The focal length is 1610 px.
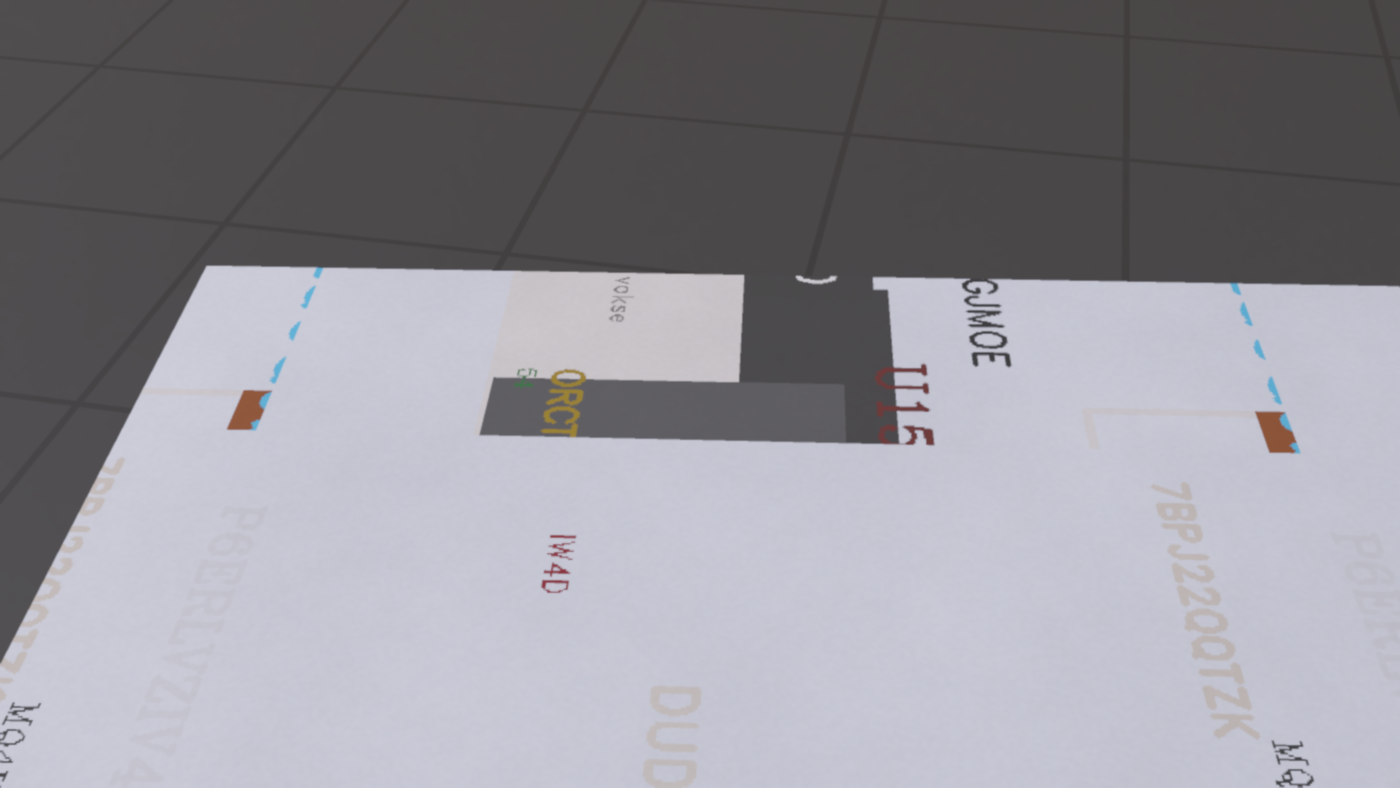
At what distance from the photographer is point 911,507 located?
207 mm

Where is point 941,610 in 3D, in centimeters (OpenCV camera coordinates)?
(2.9, 2.6, 19.3)

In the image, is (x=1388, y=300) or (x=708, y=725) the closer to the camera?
(x=708, y=725)

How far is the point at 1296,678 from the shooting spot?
0.184 m

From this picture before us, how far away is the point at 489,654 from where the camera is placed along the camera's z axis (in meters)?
0.188

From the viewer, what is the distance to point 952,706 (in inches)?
7.12

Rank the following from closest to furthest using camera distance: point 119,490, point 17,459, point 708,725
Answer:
point 708,725
point 119,490
point 17,459

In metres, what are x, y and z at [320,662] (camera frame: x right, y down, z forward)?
(-0.044, 0.031, 0.187)

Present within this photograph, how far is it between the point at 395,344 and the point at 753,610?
74 millimetres

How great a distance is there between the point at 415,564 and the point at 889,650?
5.9cm

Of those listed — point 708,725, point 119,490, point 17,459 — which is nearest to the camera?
point 708,725

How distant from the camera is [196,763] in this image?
176mm

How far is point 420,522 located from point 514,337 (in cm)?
4.1

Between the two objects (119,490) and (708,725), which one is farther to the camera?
(119,490)

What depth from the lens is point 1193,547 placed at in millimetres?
200

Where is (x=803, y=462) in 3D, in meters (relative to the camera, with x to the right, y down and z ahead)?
(0.014, 0.009, 0.214)

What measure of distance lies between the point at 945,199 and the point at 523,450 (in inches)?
4.29

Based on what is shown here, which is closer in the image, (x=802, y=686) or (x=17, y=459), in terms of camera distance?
(x=802, y=686)

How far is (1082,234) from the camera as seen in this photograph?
11.06 inches

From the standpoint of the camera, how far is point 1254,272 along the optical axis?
0.271 metres

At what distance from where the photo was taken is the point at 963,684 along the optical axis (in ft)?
0.602

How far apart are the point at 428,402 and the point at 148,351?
6.0 centimetres

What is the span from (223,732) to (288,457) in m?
0.047
